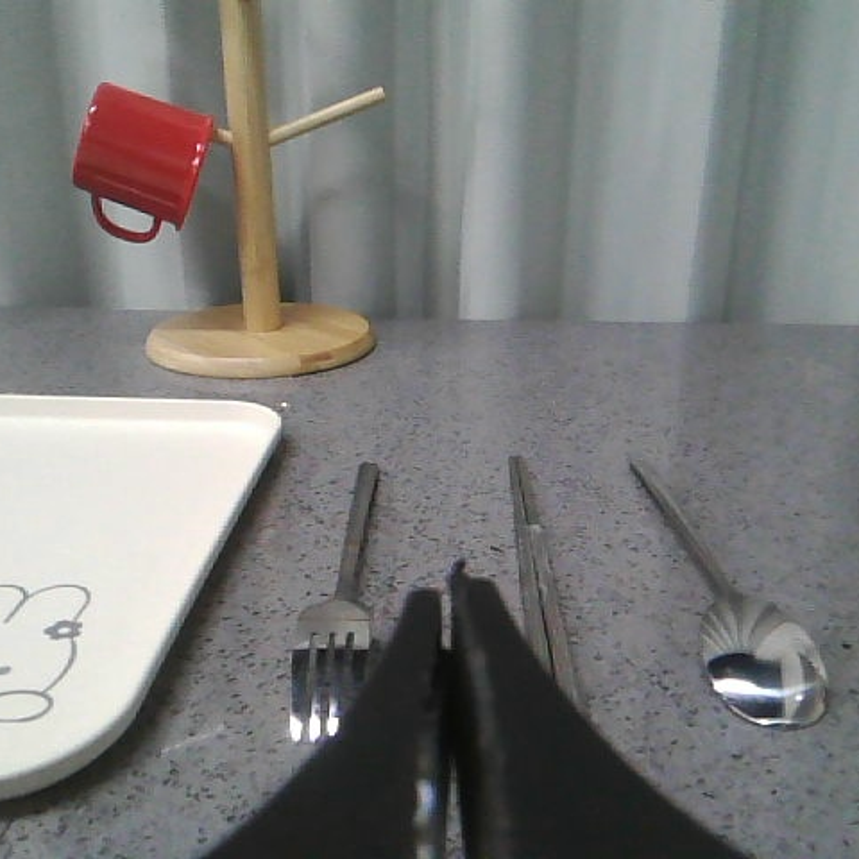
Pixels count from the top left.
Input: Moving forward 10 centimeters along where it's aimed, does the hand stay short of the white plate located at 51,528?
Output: Yes.
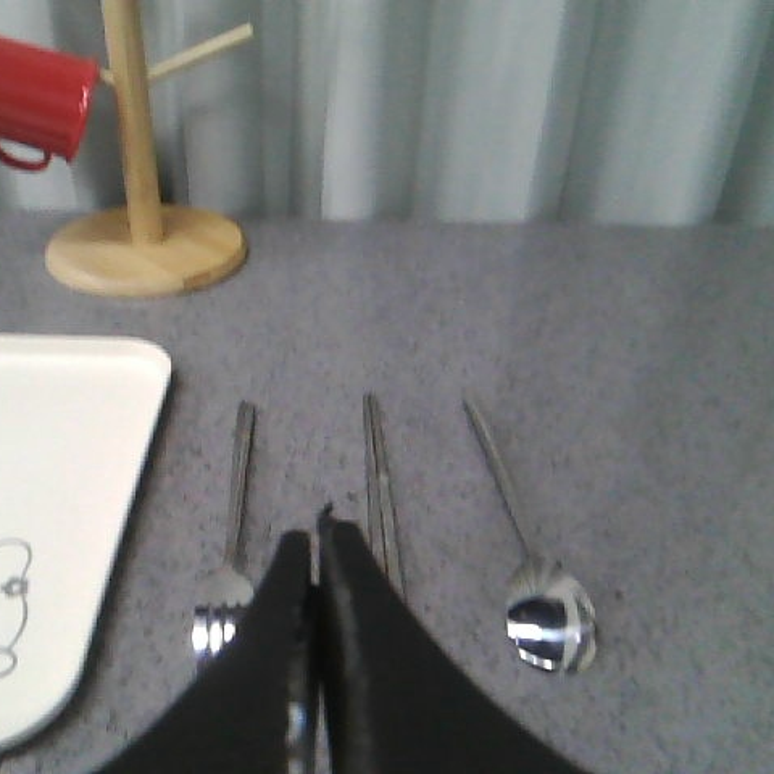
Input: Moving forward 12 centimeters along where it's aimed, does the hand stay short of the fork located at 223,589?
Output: Yes.
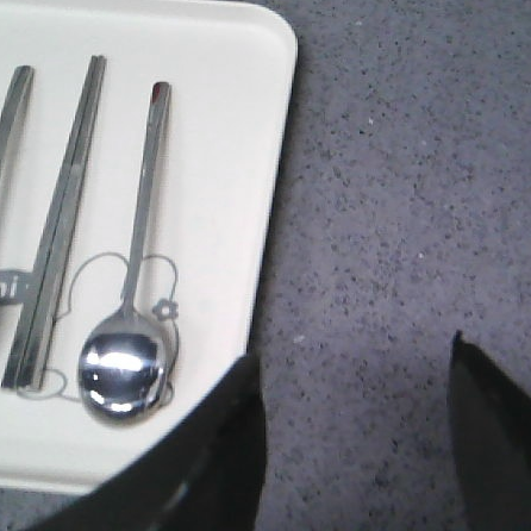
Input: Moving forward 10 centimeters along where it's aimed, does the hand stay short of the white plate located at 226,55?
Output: Yes.
